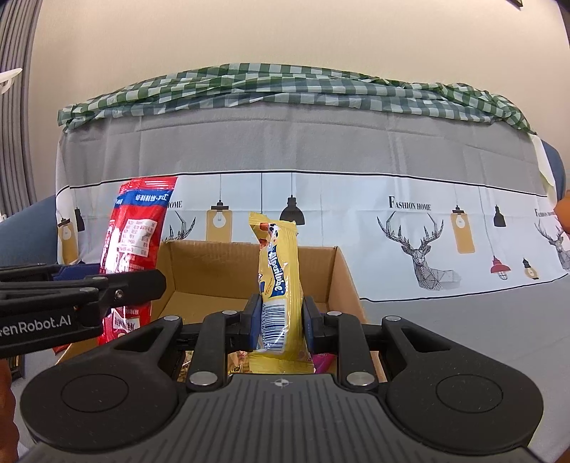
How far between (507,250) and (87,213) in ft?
3.878

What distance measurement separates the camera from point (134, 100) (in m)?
0.531

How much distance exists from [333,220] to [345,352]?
21.33 inches

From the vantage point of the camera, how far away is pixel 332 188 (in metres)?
0.604

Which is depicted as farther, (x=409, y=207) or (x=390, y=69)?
(x=390, y=69)

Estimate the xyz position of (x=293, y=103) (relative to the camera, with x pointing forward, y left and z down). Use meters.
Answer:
(0.590, -0.025, -0.331)

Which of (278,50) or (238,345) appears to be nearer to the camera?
(238,345)

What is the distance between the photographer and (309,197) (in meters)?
0.604

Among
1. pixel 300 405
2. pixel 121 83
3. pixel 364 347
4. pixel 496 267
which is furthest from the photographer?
pixel 121 83

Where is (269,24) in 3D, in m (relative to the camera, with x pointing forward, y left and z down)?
(0.634, 0.041, -0.672)

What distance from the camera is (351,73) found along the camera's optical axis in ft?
2.264

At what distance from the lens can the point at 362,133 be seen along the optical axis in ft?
1.995

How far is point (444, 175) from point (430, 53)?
495 millimetres

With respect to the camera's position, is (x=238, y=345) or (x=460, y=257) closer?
(x=238, y=345)

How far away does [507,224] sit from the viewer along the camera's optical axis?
590 mm

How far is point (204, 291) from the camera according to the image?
43.9cm

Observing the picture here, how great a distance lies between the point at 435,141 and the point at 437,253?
12.27 inches

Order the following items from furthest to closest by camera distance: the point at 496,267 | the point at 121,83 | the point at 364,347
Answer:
the point at 121,83, the point at 496,267, the point at 364,347

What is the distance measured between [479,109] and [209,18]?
3.022 feet

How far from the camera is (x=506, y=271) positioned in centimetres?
51.9

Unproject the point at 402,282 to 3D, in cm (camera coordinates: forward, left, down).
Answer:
(52.8, -25.8, 9.4)

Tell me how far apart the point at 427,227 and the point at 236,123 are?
530 mm

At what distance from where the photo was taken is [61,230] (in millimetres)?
485
